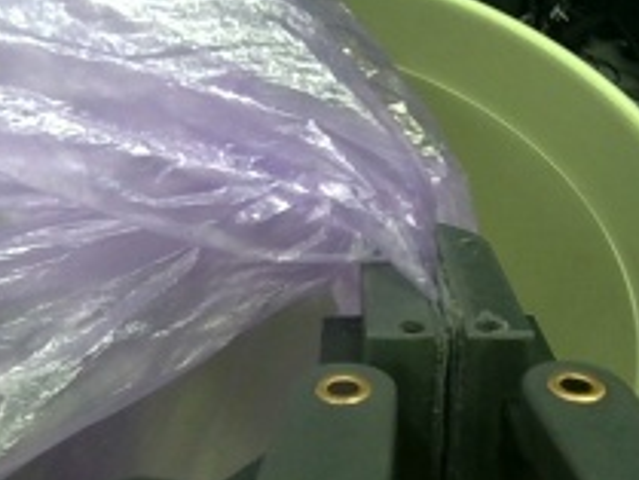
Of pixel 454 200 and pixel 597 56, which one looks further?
pixel 597 56

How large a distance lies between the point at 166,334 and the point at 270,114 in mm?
38

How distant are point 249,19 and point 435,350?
77 mm

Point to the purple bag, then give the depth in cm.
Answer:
[22,166], 10.0 cm

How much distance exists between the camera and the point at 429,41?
9.07 inches

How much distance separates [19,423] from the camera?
0.093m

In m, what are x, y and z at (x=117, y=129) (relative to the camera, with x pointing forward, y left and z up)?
(0.102, 0.030, 0.017)

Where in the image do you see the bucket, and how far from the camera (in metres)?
(616, 240), 0.186 metres

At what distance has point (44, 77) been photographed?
4.13 inches

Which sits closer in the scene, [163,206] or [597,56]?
[163,206]

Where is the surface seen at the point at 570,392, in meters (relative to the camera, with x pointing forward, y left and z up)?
(0.070, -0.027, -0.016)

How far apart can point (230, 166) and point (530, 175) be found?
144mm

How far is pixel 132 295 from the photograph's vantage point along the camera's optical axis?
0.098m

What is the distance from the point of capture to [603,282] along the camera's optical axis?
186mm

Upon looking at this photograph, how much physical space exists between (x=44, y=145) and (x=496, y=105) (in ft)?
0.538

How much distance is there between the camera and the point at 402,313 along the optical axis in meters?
0.085

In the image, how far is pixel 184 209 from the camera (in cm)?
9.8

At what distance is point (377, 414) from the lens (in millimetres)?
65

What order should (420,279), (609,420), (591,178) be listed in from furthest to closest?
(591,178) → (420,279) → (609,420)
